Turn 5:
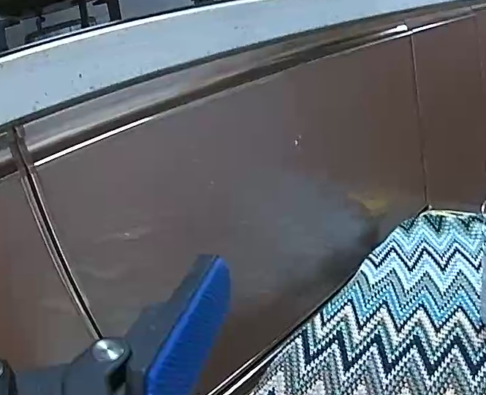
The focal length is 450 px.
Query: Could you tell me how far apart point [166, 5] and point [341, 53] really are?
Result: 607 mm
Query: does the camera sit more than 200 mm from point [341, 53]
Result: yes
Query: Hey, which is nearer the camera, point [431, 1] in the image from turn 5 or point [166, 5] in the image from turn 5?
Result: point [431, 1] in the image from turn 5
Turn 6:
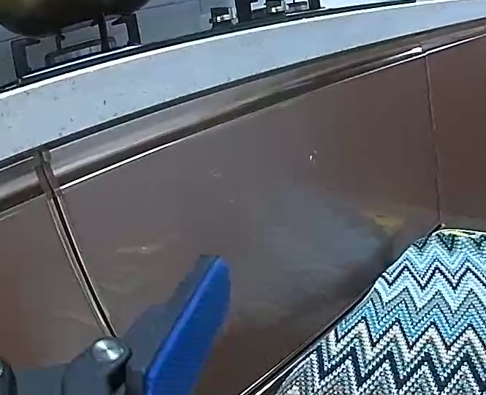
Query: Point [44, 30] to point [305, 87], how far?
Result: 381 mm
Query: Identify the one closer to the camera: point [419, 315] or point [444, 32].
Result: point [419, 315]
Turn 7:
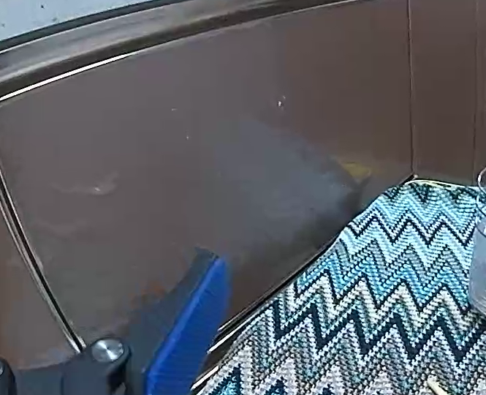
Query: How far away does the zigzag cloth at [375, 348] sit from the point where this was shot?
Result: 366 mm
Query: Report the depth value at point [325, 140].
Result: 522 mm
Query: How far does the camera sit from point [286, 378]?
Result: 361 mm
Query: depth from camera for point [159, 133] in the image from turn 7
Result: 371 mm
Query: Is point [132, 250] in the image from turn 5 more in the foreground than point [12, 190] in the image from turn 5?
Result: no
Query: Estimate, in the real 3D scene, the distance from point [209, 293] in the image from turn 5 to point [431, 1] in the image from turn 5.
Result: 696 mm
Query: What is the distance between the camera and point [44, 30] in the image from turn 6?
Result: 562 mm
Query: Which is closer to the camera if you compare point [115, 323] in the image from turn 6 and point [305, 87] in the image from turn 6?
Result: point [115, 323] in the image from turn 6
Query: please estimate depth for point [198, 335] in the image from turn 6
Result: 106 mm
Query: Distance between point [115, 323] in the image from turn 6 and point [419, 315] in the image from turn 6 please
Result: 333 mm
